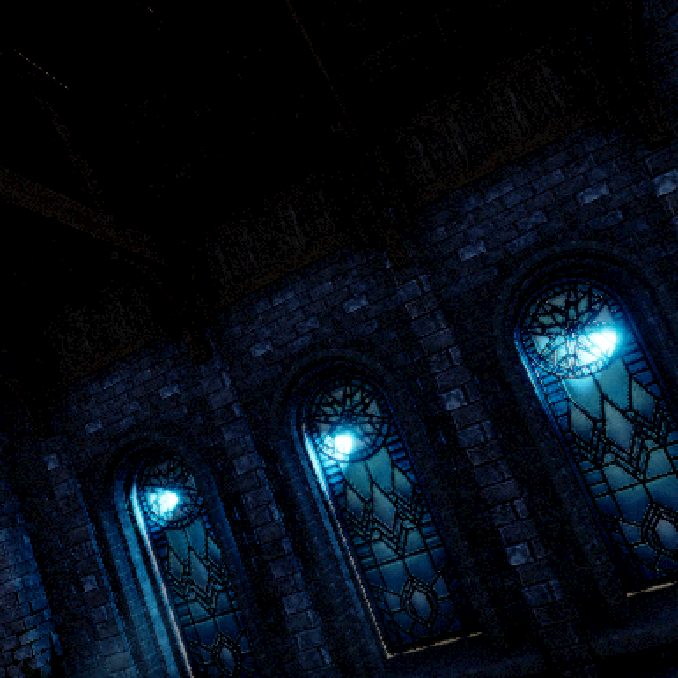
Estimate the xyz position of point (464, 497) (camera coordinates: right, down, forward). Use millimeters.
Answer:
(1497, 1958, 6837)

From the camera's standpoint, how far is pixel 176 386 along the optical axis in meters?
8.00

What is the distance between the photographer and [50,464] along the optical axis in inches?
329

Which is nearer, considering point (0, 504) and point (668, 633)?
point (668, 633)

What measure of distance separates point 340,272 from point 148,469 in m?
4.24

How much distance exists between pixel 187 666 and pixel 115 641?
1131 millimetres

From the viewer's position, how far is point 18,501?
8533 mm

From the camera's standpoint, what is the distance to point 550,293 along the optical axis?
23.8 ft

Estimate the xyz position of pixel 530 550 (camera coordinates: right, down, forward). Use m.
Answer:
(2.20, 2.48, 6.52)

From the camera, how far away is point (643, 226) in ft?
22.0

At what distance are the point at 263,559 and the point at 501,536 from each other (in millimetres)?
3087

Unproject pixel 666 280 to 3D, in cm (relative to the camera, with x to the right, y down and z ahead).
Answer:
(357, -59, 657)

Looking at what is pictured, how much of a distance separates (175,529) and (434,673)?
164 inches

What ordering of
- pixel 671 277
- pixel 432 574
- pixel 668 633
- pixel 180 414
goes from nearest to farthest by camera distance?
pixel 668 633 < pixel 671 277 < pixel 432 574 < pixel 180 414

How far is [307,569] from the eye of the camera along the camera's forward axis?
23.7ft

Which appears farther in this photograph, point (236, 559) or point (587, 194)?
point (236, 559)

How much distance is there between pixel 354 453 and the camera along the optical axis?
7630mm

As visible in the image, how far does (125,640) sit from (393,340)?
5868 millimetres

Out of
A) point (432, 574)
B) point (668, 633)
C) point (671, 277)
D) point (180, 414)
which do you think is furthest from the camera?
point (180, 414)

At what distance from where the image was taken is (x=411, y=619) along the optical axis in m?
7.20

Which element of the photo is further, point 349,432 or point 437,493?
point 349,432

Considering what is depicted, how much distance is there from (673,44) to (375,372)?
4875 mm

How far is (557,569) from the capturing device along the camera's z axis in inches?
256
